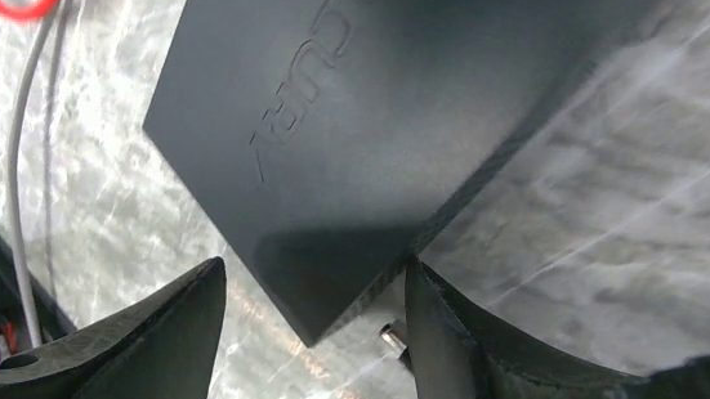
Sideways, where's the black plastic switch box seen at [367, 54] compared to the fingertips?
right: 14 mm
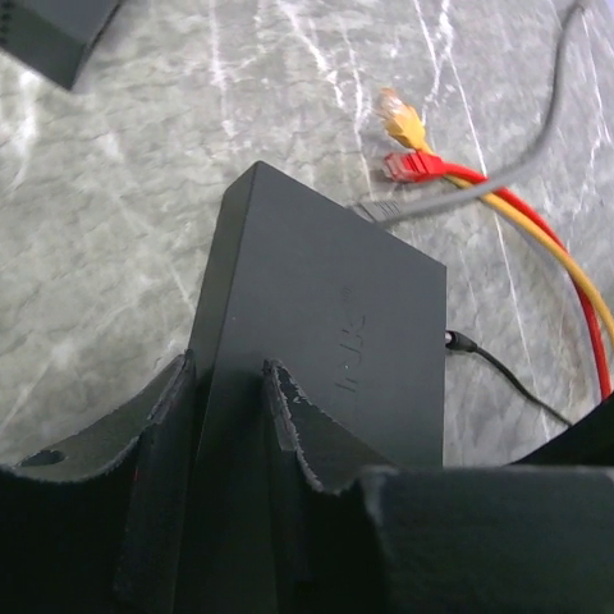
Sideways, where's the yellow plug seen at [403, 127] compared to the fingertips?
right: 81 mm
